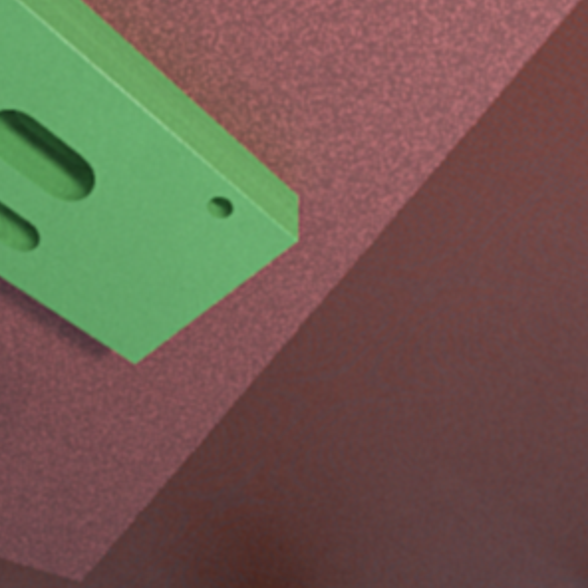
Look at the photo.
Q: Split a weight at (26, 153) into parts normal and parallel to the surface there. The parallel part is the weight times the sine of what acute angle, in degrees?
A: 90
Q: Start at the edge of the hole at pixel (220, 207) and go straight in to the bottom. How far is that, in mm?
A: 13
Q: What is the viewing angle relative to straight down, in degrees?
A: 41
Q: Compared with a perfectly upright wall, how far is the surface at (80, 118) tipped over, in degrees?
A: 90
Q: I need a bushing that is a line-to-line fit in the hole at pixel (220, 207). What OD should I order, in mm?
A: 15
